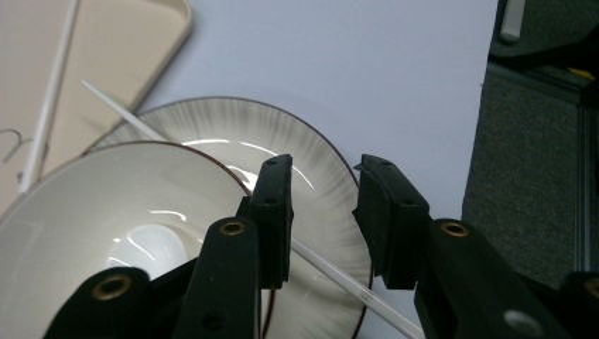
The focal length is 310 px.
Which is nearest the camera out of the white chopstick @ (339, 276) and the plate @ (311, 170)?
white chopstick
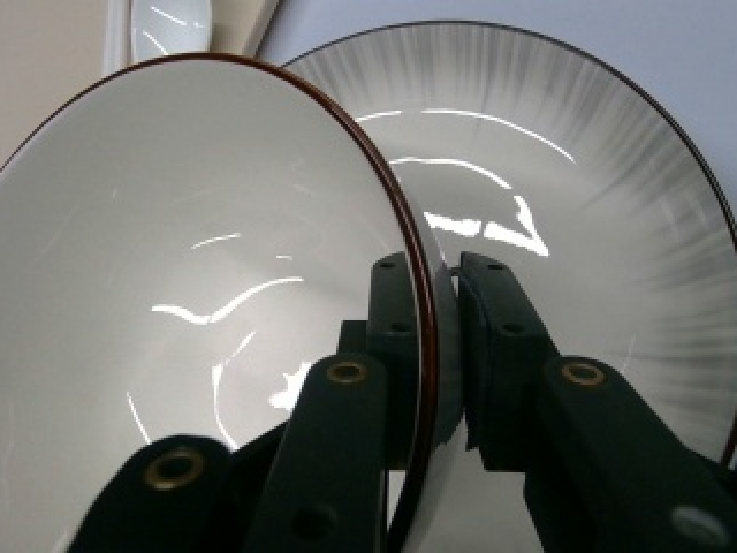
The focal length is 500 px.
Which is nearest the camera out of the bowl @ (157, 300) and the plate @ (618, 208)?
plate
